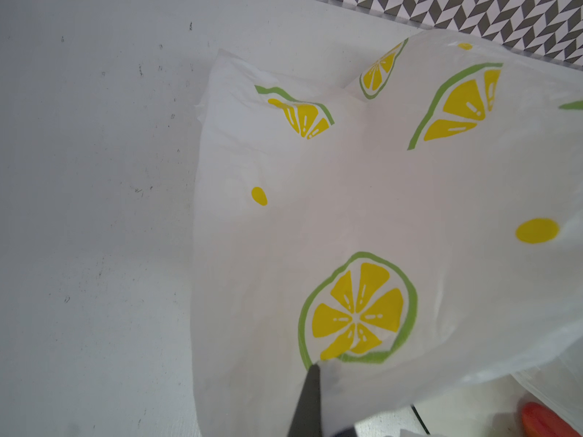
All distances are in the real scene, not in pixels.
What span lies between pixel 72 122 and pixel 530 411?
0.631m

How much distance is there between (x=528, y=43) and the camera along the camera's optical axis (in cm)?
46.1

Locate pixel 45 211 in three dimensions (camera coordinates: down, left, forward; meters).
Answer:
(-0.006, 0.259, 0.277)

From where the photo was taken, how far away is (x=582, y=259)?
65 mm

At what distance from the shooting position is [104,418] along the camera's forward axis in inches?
9.21

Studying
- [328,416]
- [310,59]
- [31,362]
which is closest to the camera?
[328,416]

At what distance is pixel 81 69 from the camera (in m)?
0.329

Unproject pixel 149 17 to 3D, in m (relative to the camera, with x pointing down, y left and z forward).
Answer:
(-0.258, 0.193, 0.366)

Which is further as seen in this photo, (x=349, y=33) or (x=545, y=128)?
(x=349, y=33)

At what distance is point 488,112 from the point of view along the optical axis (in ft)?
0.388

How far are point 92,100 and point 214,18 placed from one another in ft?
0.657

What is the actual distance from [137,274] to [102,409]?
0.120 metres

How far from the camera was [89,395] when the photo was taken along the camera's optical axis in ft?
0.779

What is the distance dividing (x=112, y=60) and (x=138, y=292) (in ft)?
0.916

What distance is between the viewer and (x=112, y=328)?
0.254 metres

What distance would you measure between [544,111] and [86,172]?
388mm

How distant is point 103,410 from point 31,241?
175 millimetres

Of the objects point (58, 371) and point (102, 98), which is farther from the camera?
point (102, 98)

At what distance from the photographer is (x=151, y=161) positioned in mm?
307

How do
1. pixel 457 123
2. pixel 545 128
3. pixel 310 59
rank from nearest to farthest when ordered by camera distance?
pixel 545 128, pixel 457 123, pixel 310 59

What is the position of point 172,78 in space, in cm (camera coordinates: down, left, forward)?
(-17.2, 15.4, 34.3)

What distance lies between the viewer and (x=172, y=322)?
26.2 centimetres

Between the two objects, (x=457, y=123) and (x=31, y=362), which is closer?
(x=457, y=123)
